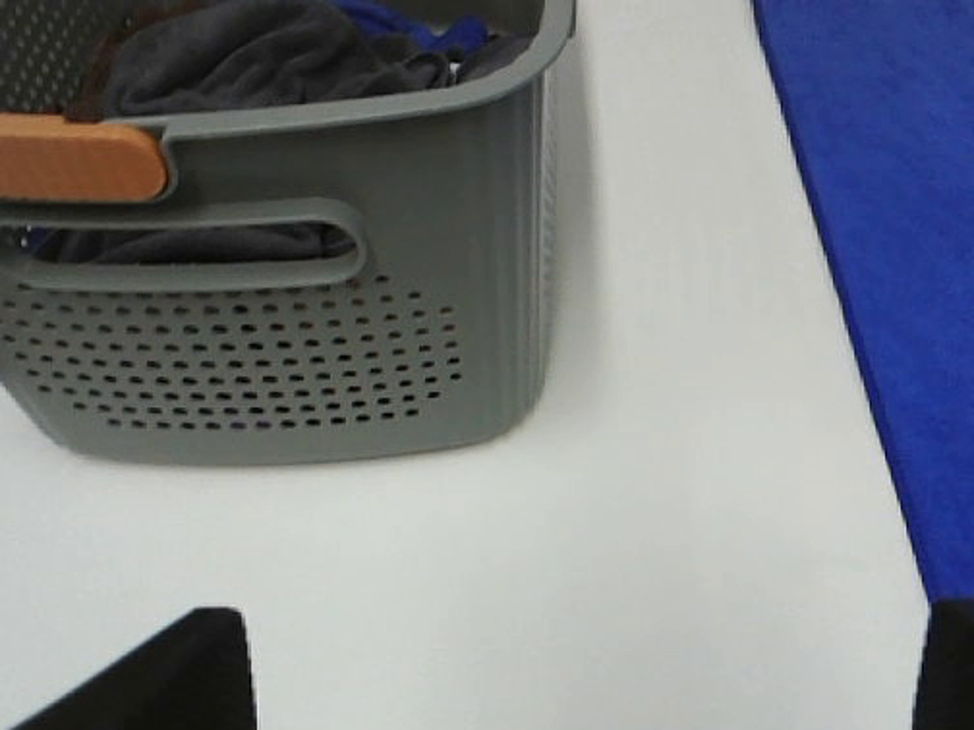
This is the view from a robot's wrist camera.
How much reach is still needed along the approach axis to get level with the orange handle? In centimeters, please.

18.3 centimetres

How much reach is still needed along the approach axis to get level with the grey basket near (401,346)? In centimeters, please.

25.4 centimetres

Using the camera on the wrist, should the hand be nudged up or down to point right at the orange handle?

up

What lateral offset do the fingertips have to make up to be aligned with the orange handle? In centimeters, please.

14.9 centimetres to the left

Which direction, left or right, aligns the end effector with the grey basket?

left

